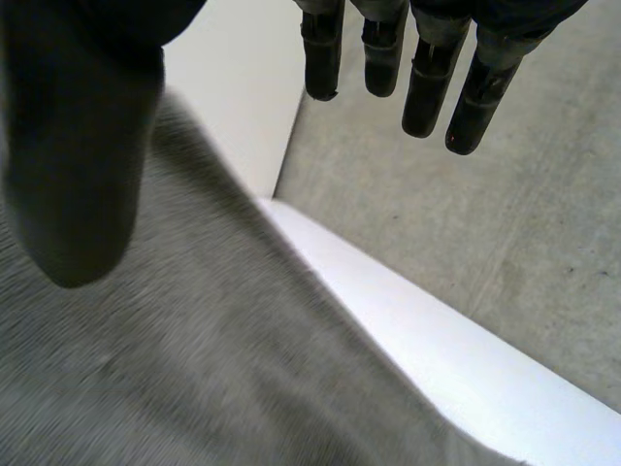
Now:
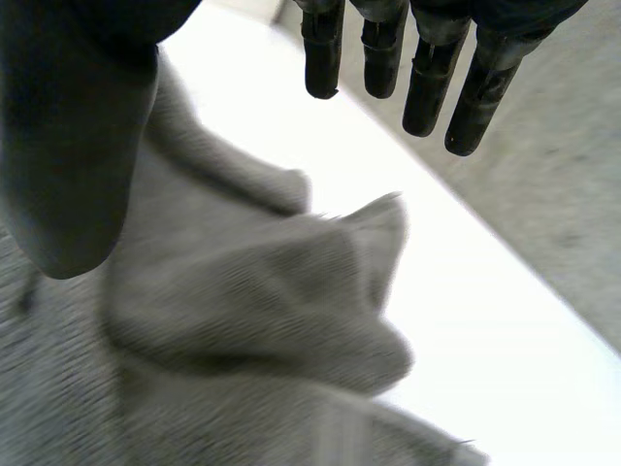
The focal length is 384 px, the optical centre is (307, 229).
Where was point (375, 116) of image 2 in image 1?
[385, 264]
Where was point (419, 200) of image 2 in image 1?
[451, 346]
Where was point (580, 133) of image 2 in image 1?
[593, 249]
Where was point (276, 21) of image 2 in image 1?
[275, 195]
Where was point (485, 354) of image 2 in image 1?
out of view
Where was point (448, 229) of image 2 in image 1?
[492, 374]
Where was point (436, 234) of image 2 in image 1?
[480, 384]
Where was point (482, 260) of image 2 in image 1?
[542, 405]
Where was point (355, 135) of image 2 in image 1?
[369, 289]
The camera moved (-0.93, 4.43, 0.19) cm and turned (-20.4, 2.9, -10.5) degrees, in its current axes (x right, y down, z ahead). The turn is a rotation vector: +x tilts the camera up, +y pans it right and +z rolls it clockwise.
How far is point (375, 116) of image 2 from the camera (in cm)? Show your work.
In image 1: (385, 264)
Lens distortion: small
Corrected for the turn = (385, 264) rotated by (20.4, -2.9, 10.5) degrees = (372, 138)
Parallax in y = 138 - 116 = 22 px
Pixels from centre = 138 - 229 = -91 px
Depth = (focal length * move down - pixels from centre * move ahead) / parallax = (384 * 4.43 - (-91) * 0.19) / 22 = (1701.12 - (-17.29)) / 22 = 1718.41 / 22 = 78.1 cm
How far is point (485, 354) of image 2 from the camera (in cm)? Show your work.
In image 1: out of view, so can't triangulate
Estimated depth ~ 43.3 cm
